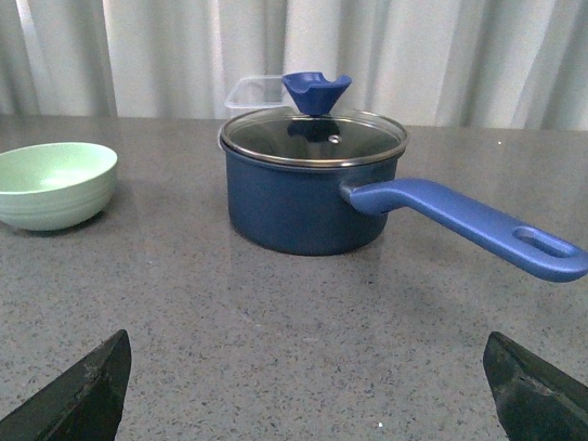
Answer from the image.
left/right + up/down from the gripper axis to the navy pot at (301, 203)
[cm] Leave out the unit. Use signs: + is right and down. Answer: (+2, +8)
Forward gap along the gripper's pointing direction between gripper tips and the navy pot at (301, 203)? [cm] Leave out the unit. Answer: 25
